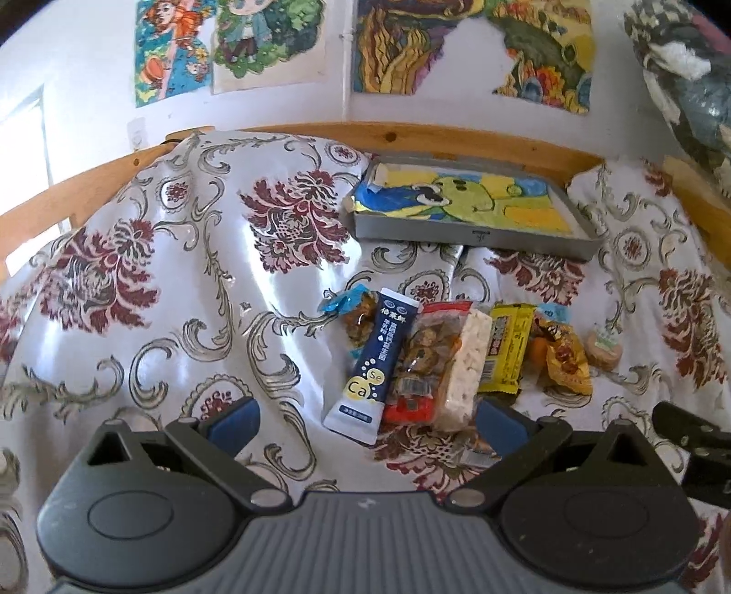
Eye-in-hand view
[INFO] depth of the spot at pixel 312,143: 49.2 cm
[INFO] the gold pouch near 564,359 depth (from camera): 30.4 cm
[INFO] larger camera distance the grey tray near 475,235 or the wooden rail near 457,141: the wooden rail
